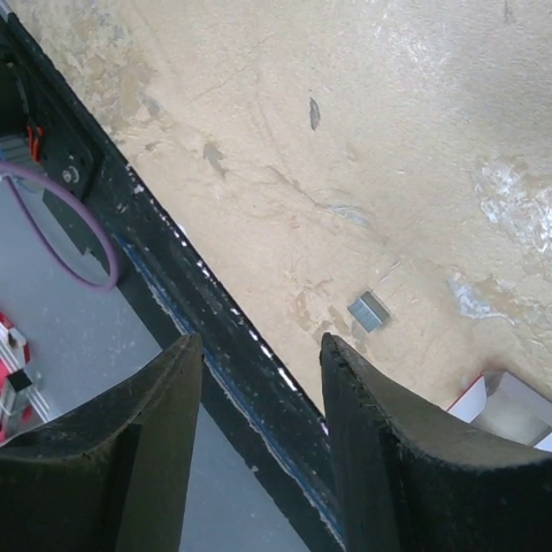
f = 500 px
Operator: For alignment with the red-and-white cardboard box at pixel column 498, row 405, what lateral step should the arm take (cm)? Digits only. Use signs: + is left.
Robot: -11.1
